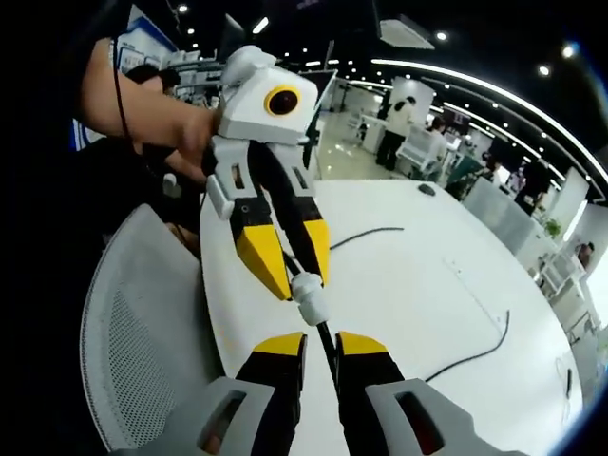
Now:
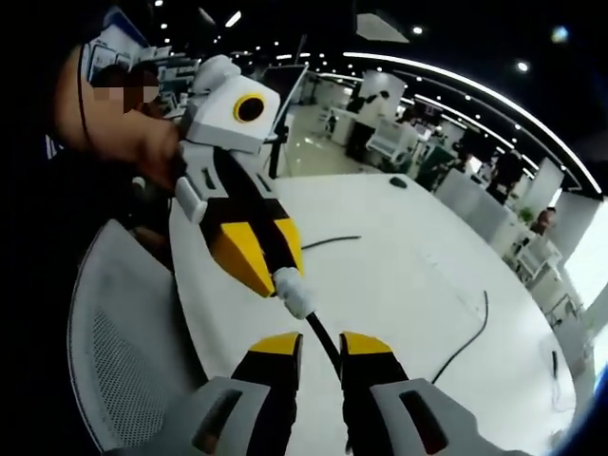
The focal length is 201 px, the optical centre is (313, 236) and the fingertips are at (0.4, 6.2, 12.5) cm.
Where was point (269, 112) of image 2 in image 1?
[304, 104]
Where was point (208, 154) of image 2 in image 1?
[242, 148]
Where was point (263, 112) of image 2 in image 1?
[298, 105]
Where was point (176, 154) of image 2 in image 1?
[208, 148]
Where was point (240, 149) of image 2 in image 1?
[277, 142]
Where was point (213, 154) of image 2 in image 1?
[247, 148]
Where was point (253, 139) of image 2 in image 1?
[288, 131]
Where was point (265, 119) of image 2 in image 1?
[300, 111]
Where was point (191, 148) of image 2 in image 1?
[223, 144]
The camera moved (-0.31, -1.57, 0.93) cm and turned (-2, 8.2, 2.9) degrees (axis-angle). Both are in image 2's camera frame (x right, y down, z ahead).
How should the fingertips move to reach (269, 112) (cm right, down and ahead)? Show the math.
Match in image 1: (304, 104)
Lens distortion: too large to triangulate
Depth by eye ≈ 15.6 cm
Right of the camera ≈ -4.0 cm
Down from the camera ≈ -11.3 cm
Offset = (right, down, depth) - fingertips = (-4.0, -11.3, 15.6) - (0.4, 6.2, 12.5) = (-4.4, -17.5, 3.1) cm
If I closed now, would that point be between the fingertips? no
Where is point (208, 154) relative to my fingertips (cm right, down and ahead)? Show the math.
Match in image 1: (242, 148)
Lens distortion: too large to triangulate
Depth by eye ≈ 14.1 cm
Right of the camera ≈ -8.7 cm
Down from the camera ≈ -6.8 cm
Offset = (right, down, depth) - fingertips = (-8.7, -6.8, 14.1) - (0.4, 6.2, 12.5) = (-9.1, -13.0, 1.6) cm
If I closed now, would that point be between the fingertips? no
